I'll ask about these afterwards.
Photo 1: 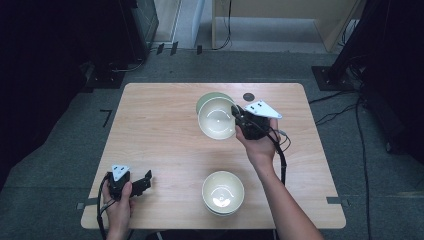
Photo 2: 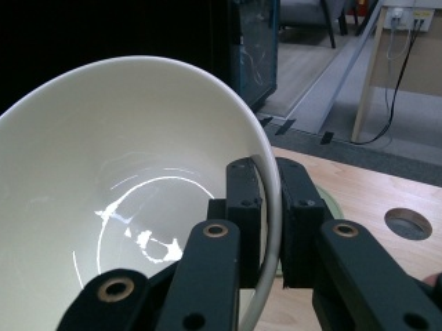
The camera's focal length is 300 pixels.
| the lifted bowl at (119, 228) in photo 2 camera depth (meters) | 0.181 |
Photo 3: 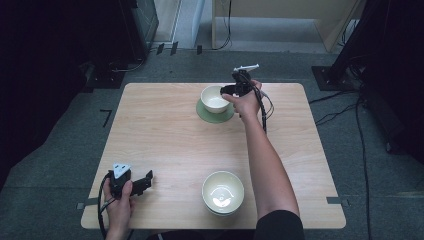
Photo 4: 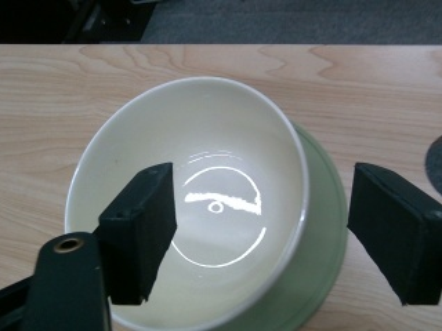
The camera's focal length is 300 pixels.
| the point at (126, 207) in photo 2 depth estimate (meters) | 0.183 |
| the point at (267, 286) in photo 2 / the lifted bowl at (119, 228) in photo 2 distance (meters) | 0.126 |
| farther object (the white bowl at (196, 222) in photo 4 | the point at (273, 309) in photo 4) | white bowl at (196, 222) in photo 4 |
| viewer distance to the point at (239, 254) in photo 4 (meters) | 0.183 |
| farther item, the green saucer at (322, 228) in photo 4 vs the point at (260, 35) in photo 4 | point at (260, 35) in photo 4 |
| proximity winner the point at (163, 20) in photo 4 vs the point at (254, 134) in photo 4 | point at (254, 134) in photo 4 |
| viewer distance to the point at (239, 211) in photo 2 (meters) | 0.075 |
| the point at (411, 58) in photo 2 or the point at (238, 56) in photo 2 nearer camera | point at (411, 58) in photo 2 |
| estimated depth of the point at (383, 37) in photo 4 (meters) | 0.916 |
